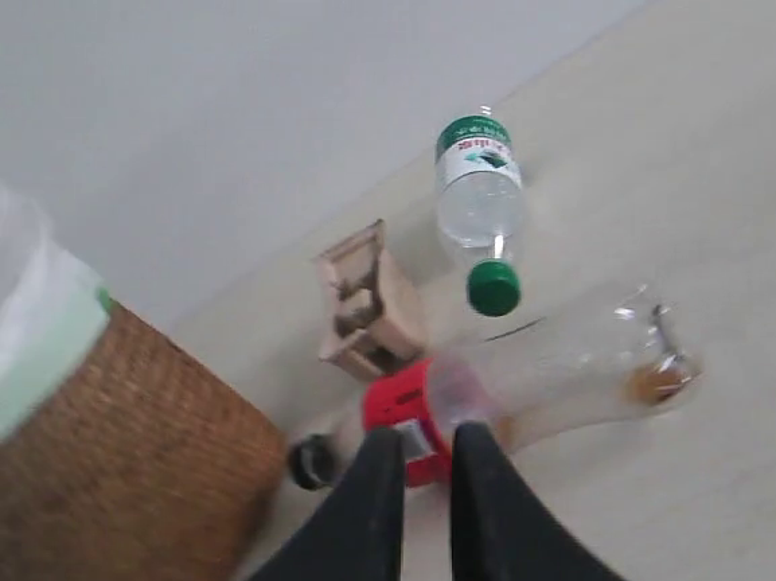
Sweeping sideways from the photo's centre, which direction gets you to the edge without ever passing the long bottle at (605, 359), left or right? left
To tow the short bottle at (479, 184) over to the long bottle at (605, 359), which way should the robot drag it, right or left? right
